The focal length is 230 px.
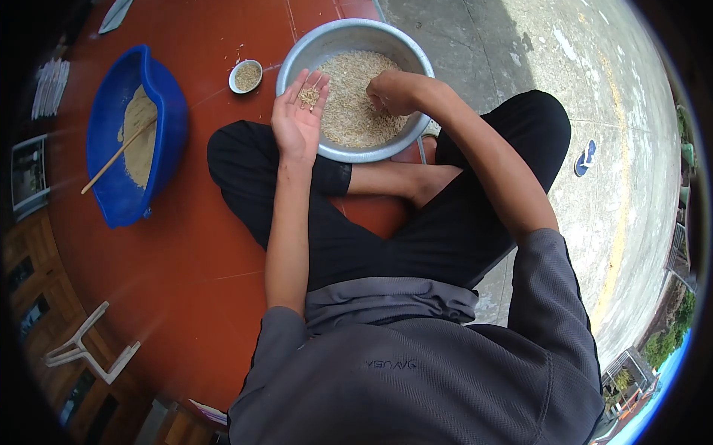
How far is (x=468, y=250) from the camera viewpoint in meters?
0.376

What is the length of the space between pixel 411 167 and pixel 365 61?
255 mm

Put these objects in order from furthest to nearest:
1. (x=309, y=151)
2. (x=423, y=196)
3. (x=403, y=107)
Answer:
(x=423, y=196)
(x=309, y=151)
(x=403, y=107)

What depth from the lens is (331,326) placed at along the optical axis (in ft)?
1.296

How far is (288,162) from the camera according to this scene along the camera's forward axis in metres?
0.335

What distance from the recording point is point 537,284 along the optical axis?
18.8 cm

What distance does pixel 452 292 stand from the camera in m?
0.371

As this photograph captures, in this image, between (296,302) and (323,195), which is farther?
(323,195)

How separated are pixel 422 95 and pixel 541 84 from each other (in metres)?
0.919

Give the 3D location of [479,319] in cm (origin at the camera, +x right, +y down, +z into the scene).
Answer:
(65.1, 50.5, 100.5)

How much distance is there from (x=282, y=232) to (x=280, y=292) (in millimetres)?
103

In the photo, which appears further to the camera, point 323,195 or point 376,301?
point 323,195

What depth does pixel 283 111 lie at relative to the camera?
309 mm

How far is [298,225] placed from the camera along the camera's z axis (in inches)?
14.58

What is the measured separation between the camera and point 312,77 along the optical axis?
1.110 feet

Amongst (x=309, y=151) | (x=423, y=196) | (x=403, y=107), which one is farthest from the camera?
(x=423, y=196)

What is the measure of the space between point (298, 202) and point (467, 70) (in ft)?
2.581

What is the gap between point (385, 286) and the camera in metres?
0.385

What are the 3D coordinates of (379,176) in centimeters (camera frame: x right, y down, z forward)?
(4.4, -9.0, 44.4)

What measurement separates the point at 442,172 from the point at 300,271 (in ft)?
1.159

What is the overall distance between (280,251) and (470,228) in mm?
329

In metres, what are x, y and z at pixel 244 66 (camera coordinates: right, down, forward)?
(-0.261, -0.369, 0.401)

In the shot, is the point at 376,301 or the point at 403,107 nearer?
the point at 403,107
